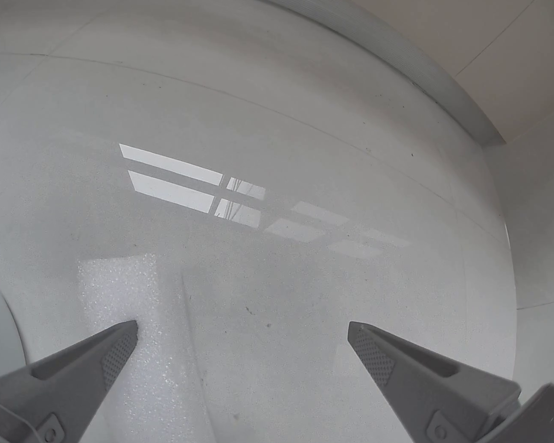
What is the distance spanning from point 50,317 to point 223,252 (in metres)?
0.155

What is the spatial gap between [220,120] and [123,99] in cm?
11.3

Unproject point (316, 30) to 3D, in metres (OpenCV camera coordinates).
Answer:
(0.110, -0.439, 0.415)

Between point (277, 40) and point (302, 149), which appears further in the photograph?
point (277, 40)

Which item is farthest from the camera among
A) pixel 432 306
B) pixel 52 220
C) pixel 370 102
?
pixel 370 102

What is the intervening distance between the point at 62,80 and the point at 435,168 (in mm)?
648

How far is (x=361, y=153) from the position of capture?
31.2 cm

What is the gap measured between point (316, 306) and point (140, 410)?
178 millimetres

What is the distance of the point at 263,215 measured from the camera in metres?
0.216

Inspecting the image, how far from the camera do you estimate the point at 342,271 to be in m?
0.237

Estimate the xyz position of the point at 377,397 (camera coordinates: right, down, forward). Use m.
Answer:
(0.126, 0.205, 0.213)

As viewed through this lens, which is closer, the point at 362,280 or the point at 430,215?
the point at 362,280

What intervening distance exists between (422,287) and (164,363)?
1.091 ft

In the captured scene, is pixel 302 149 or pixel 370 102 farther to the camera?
pixel 370 102

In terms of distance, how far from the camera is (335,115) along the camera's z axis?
317 mm

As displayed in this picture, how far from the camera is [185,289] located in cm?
16.4

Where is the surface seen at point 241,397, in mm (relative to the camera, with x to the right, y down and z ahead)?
(-25, 150, 157)

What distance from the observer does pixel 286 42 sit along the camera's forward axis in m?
0.341

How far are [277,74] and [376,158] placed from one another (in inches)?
7.70

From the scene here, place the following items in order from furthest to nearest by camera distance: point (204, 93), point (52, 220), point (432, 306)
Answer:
point (432, 306), point (204, 93), point (52, 220)

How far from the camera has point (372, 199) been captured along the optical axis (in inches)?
11.50

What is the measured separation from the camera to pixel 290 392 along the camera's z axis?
0.176 m

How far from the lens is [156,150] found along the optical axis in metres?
0.188
